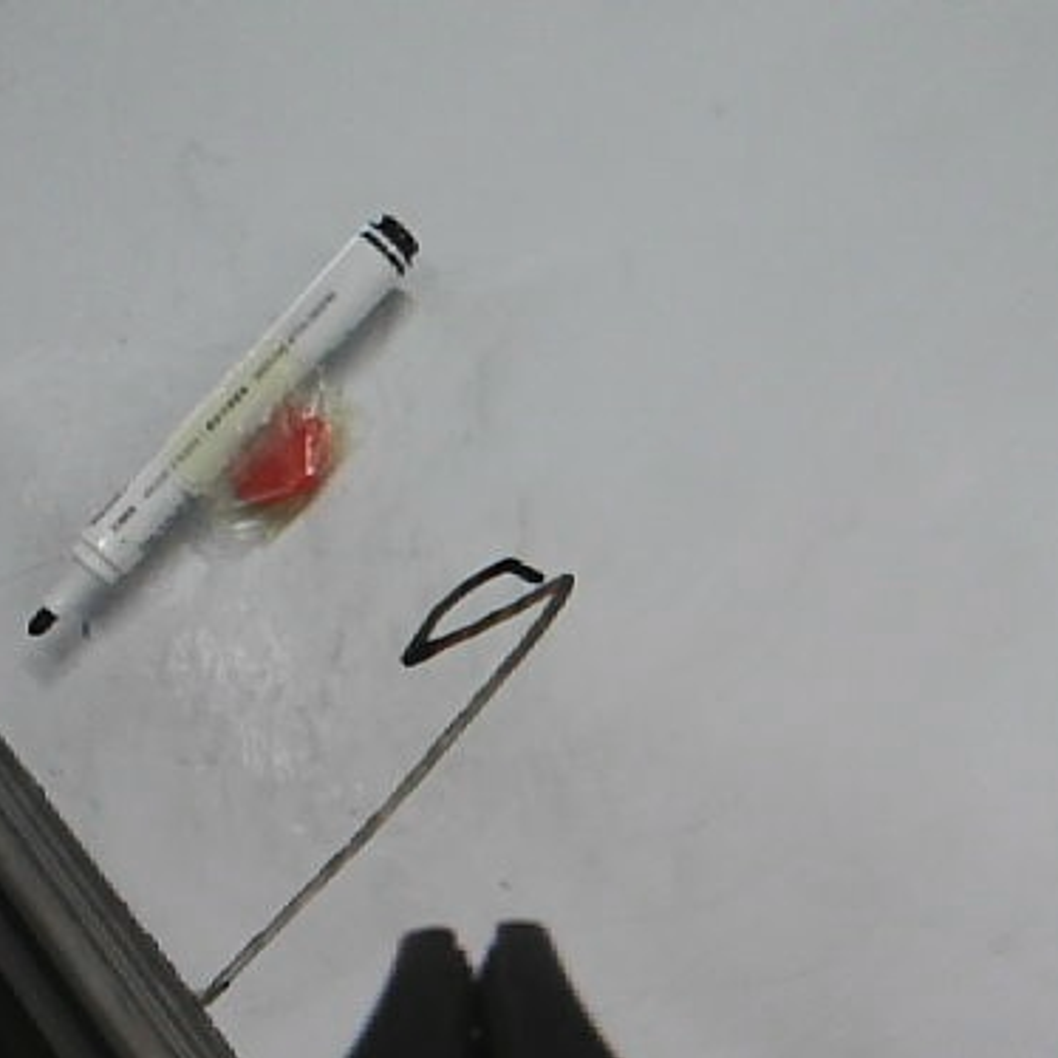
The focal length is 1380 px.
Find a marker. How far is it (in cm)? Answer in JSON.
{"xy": [369, 267], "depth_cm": 36.4}
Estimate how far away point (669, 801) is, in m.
0.301
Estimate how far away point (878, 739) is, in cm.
29.1
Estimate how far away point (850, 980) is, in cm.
27.5
